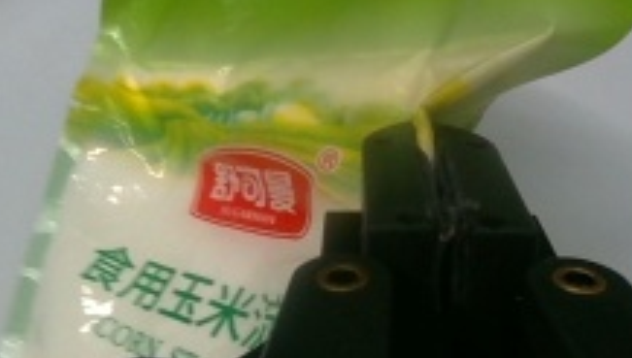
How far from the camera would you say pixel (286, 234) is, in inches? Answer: Approx. 5.1 inches
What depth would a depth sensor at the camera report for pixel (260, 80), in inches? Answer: Approx. 6.1 inches
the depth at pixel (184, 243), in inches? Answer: Approx. 5.5 inches
